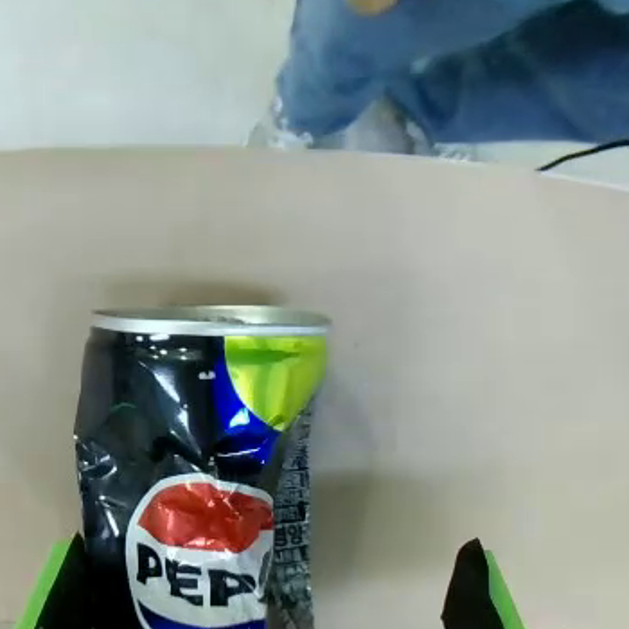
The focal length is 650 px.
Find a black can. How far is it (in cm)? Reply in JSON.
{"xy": [194, 410], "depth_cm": 11.9}
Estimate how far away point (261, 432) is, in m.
0.122
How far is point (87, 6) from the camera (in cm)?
83.9
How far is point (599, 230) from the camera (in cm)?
16.6
